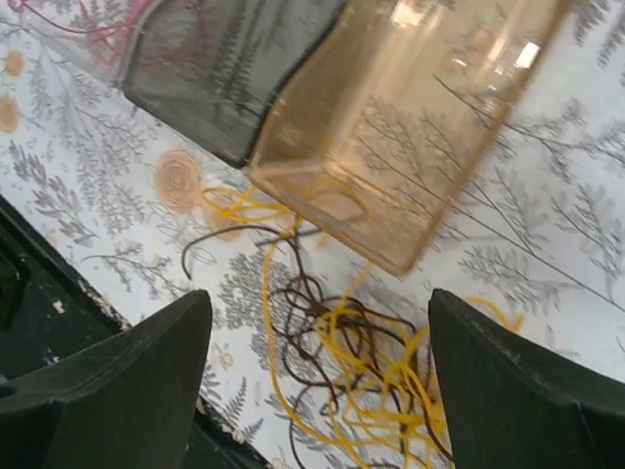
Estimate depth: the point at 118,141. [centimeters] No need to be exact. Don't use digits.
thirty-four centimetres
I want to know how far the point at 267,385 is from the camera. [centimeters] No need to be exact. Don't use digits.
thirty-one centimetres
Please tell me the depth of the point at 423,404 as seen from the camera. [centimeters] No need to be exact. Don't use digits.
twenty-six centimetres
